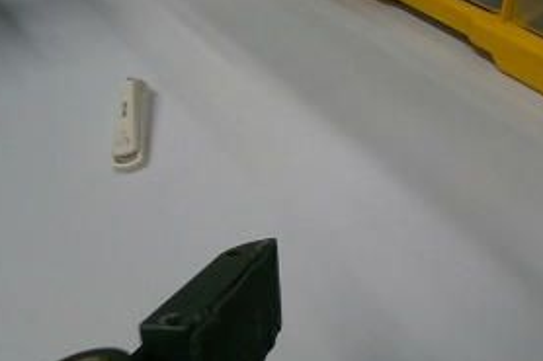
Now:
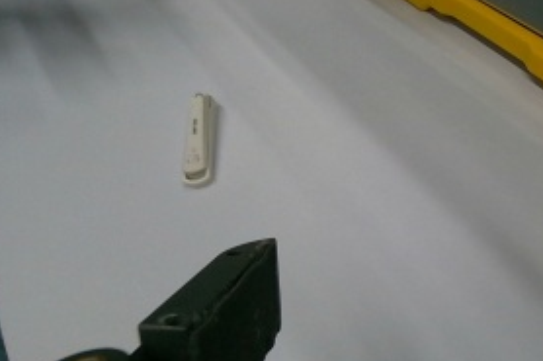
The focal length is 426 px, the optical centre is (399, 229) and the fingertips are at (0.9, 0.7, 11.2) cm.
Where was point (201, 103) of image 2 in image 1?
[131, 87]
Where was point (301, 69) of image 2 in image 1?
[240, 52]
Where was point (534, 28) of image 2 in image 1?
[473, 0]
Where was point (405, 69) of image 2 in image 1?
[348, 49]
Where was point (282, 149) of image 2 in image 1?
[220, 129]
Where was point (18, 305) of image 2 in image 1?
out of view
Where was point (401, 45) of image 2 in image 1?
[344, 28]
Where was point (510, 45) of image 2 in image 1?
[452, 19]
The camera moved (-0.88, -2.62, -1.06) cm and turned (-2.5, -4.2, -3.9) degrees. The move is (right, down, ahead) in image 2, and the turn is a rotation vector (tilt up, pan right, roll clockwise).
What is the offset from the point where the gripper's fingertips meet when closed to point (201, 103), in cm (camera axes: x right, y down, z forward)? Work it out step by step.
Match in image 1: (131, 87)
Lens distortion: small
Without the rotation = (131, 87) rotated by (2.5, 4.2, 3.9) degrees = (179, 56)
Disparity in y = 56 - 103 = -47 px
Pixels from centre = 56 - 229 = -173 px
Depth = (focal length * move down - pixels from centre * move ahead) / disparity = (426 * (-2.62) - (-173) * (-1.06)) / (-47) = (-1116.12 - 183.38) / (-47) = -1299.5 / (-47) = 27.6 cm
Right of the camera ~ -13.0 cm
Down from the camera ~ -8.3 cm
Offset = (right, down, depth) - fingertips = (-13.0, -8.3, 27.6) - (0.9, 0.7, 11.2) = (-13.9, -9.0, 16.4) cm
Between the fingers? no
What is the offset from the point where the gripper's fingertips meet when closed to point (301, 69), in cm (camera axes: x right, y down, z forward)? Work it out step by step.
Match in image 1: (240, 52)
Lens distortion: small
Without the rotation = (240, 52) rotated by (2.5, 4.2, 3.9) degrees = (285, 25)
Disparity in y = 25 - 69 = -44 px
Pixels from centre = 25 - 229 = -204 px
Depth = (focal length * move down - pixels from centre * move ahead) / disparity = (426 * (-2.62) - (-204) * (-1.06)) / (-44) = (-1116.12 - 216.24) / (-44) = -1332.36 / (-44) = 30.3 cm
Right of the camera ~ -7.1 cm
Down from the camera ~ -11.5 cm
Offset = (right, down, depth) - fingertips = (-7.1, -11.5, 30.3) - (0.9, 0.7, 11.2) = (-8.0, -12.2, 19.1) cm
Between the fingers? no
